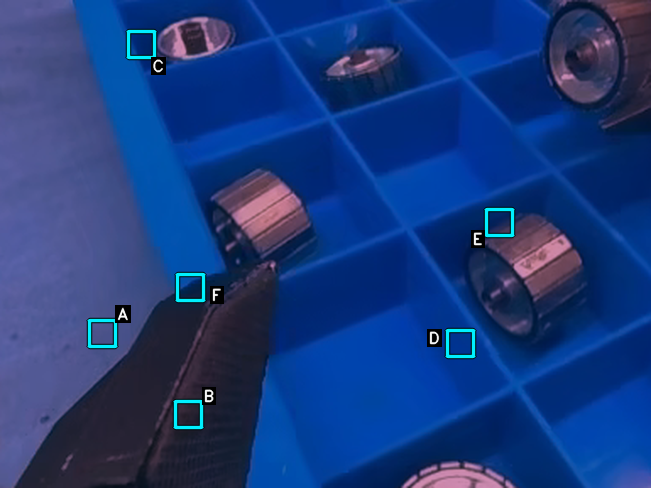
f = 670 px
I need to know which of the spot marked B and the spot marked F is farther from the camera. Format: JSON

{"result": "spot marked F"}

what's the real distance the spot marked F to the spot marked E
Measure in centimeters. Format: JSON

{"result_cm": 14.7}

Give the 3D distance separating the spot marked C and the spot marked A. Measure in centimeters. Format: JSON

{"result_cm": 13.4}

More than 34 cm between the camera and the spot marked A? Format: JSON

{"result": false}

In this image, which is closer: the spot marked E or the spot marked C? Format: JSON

{"result": "spot marked E"}

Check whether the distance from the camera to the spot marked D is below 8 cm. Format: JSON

{"result": false}

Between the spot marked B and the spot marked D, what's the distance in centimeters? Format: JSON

{"result_cm": 13.3}

